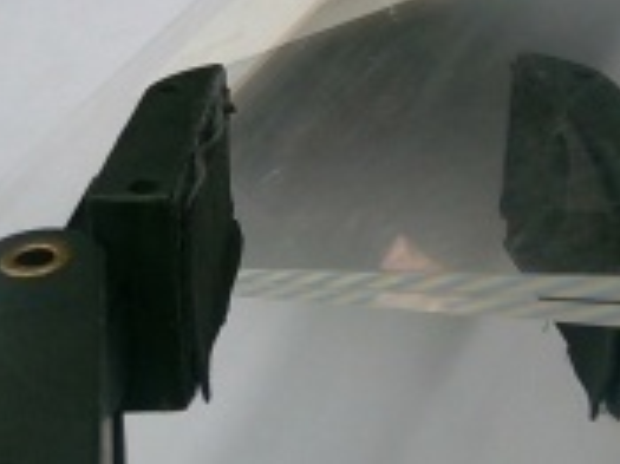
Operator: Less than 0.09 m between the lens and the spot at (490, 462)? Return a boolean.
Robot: False
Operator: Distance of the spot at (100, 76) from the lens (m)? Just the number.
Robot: 0.318
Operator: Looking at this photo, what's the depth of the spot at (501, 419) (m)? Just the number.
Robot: 0.184
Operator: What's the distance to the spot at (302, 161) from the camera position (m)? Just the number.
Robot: 0.245
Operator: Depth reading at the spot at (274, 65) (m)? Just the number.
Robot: 0.287
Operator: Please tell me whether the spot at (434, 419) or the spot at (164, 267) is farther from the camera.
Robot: spot at (434, 419)
